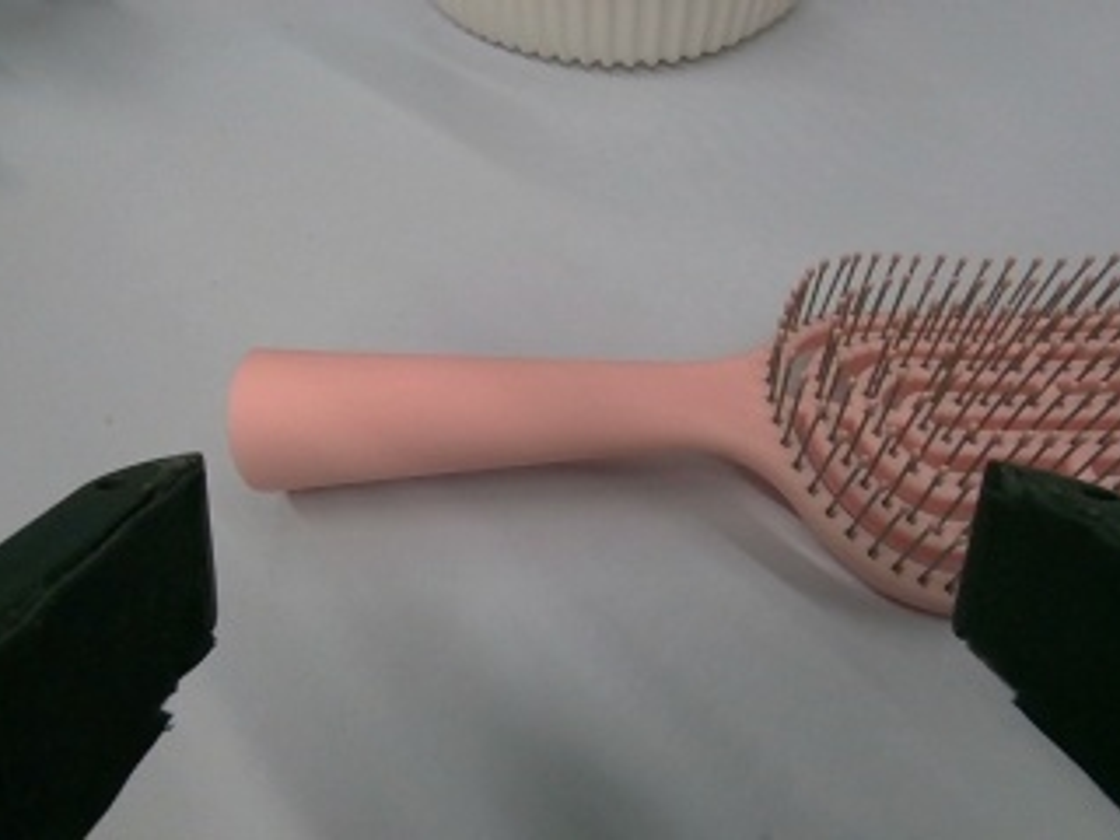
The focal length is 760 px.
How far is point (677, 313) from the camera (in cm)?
18.7
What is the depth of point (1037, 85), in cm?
22.4
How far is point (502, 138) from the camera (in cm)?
23.5
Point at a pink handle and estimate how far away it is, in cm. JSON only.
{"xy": [344, 418], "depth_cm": 14.8}
